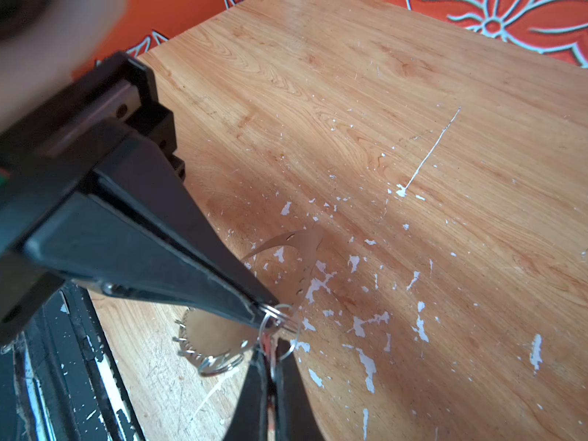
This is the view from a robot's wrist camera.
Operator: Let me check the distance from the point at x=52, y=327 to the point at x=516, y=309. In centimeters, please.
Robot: Around 46.4 cm.
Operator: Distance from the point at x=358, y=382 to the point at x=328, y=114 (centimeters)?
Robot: Roughly 32.4 cm in a straight line.
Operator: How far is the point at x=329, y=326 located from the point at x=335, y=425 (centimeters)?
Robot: About 7.0 cm.
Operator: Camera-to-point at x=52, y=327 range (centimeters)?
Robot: The depth is 24.4 cm.
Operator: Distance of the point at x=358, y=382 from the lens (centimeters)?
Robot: Looks like 22.1 cm.
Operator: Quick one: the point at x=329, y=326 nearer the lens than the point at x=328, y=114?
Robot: Yes
